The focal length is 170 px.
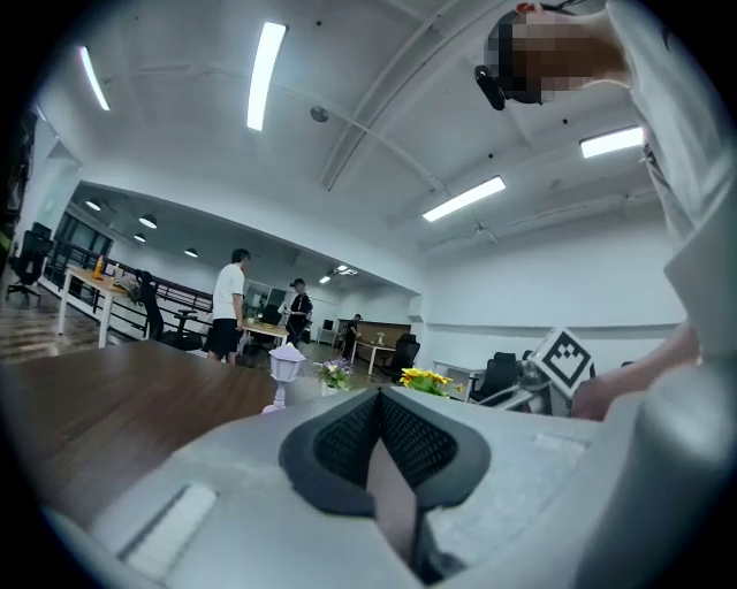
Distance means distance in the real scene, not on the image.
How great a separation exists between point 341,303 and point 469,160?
4957 mm

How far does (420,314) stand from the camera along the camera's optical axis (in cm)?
365.8

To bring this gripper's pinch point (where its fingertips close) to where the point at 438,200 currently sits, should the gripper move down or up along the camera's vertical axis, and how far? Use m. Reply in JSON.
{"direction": "up", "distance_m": 1.663}

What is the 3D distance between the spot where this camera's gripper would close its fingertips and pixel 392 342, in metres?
4.404

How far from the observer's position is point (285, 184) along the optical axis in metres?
2.466

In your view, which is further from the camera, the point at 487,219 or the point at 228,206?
the point at 487,219

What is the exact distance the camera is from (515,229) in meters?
2.369

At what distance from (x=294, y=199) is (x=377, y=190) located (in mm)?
1431

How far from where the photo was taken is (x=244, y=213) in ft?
7.128

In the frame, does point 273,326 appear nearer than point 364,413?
No

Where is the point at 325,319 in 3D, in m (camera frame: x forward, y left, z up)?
(5.404, 1.509, -0.672)

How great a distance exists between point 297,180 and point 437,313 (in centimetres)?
371.5

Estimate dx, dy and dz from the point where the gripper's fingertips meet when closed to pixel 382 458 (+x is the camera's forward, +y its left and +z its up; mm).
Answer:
(172, -13, -278)

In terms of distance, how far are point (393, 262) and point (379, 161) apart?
73.86 inches

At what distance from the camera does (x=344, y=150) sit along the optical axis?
207.0cm

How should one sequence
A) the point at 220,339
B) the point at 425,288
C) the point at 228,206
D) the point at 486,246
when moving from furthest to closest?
the point at 425,288
the point at 486,246
the point at 228,206
the point at 220,339

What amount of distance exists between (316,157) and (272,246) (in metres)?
3.578

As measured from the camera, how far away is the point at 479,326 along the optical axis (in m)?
2.707

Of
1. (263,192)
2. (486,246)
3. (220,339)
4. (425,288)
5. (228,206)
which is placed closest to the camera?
(220,339)

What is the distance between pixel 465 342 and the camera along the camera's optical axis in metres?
2.907

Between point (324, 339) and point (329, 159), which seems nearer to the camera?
point (329, 159)

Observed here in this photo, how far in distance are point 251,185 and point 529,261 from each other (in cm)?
464.7

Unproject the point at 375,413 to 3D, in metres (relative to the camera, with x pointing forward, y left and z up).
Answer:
(0.099, -0.002, -0.074)

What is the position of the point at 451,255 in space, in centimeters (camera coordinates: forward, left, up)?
(353.5, -173.1, 92.7)

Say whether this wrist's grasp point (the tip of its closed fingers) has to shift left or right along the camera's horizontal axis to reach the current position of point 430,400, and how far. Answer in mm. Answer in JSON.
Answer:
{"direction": "right", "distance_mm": 24}

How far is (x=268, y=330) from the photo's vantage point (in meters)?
2.217

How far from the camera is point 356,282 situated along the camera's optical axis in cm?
564.3
